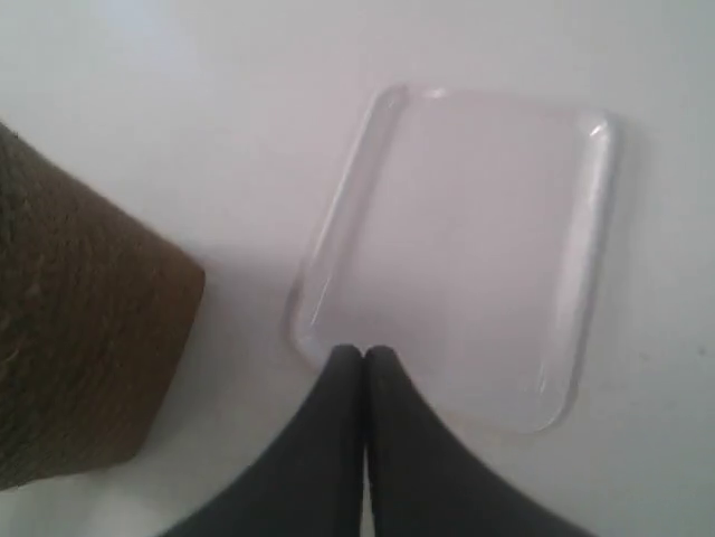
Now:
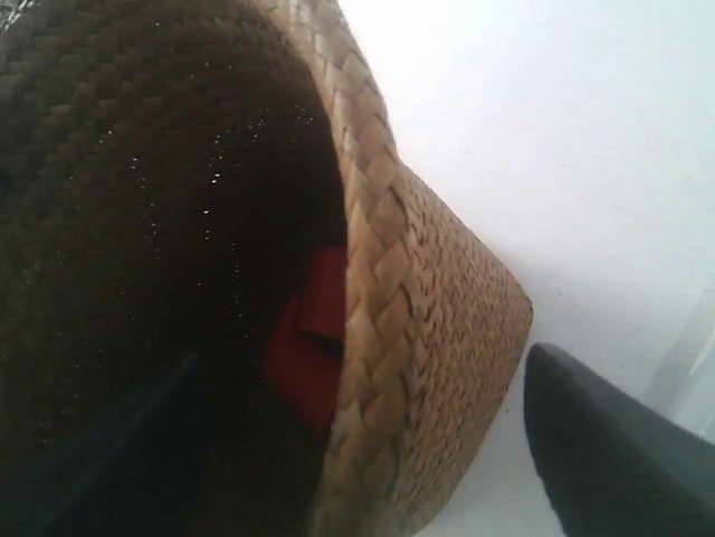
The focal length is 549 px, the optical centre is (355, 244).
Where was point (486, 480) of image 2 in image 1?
[181, 408]
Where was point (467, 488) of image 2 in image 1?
[168, 419]
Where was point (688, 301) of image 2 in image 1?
[293, 250]
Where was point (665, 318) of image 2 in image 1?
[282, 264]
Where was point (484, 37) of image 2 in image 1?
[151, 100]
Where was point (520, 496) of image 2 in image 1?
[205, 410]
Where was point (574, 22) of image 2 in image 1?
[210, 87]
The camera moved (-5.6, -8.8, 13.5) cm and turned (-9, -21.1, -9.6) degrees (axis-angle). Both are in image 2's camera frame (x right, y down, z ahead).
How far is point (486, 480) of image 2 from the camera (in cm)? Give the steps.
Match in image 1: (181, 408)
Lens distortion: small
Without the rotation = (181, 408) rotated by (9, 21.1, 9.6) degrees = (374, 299)
Parallax in y = 299 - 480 = -181 px
Pixels from centre = 299 - 244 = 55 px
Depth = (focal length × move down - pixels from centre × move ahead) / parallax = (549 × (-8.8) - 55 × 13.5) / (-181) = (-4831.2 - 742.5) / (-181) = -5573.7 / (-181) = 30.8 cm
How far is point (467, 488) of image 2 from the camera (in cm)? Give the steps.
Match in image 1: (168, 419)
Lens distortion: small
Without the rotation = (168, 419) rotated by (9, 21.1, 9.6) degrees = (362, 306)
Parallax in y = 306 - 488 = -182 px
Pixels from centre = 306 - 244 = 62 px
Depth = (focal length × move down - pixels from centre × move ahead) / parallax = (549 × (-8.8) - 62 × 13.5) / (-182) = (-4831.2 - 837) / (-182) = -5668.2 / (-182) = 31.1 cm
